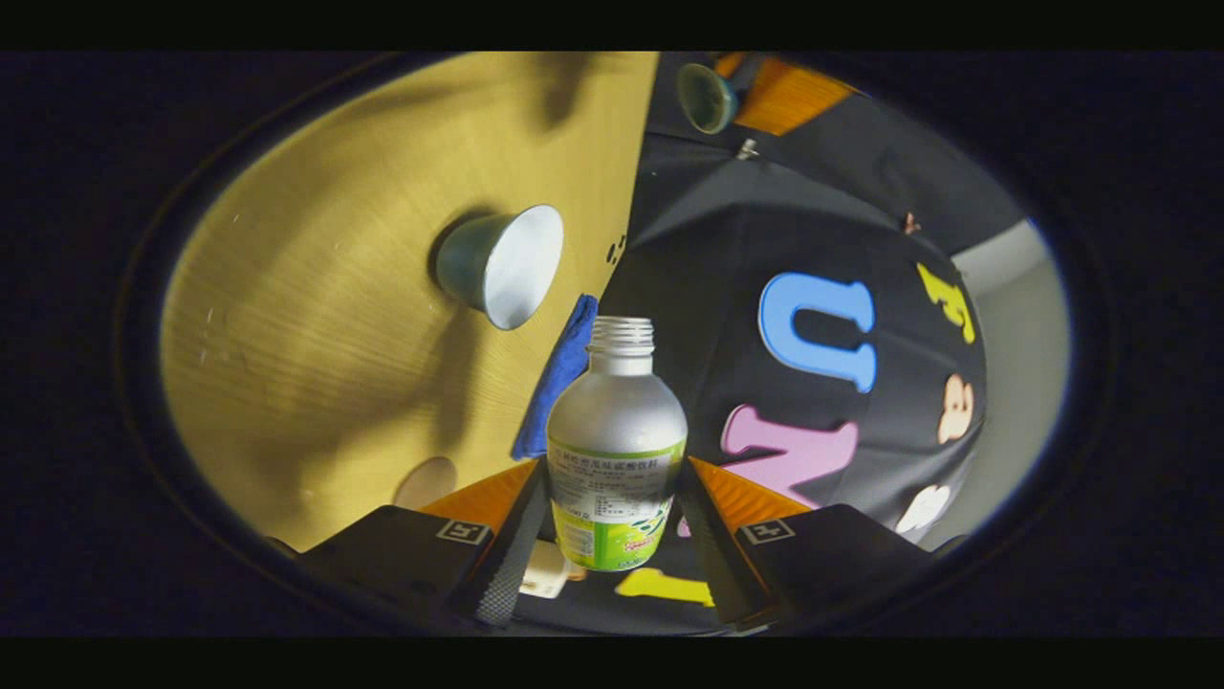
(1) What's the actual width across the bottle? Measure in inches.
Solution: Around 2.3 inches.
(2) Give the depth of the bottle relative to the camera. Measure in inches.
Solution: Around 4.3 inches.
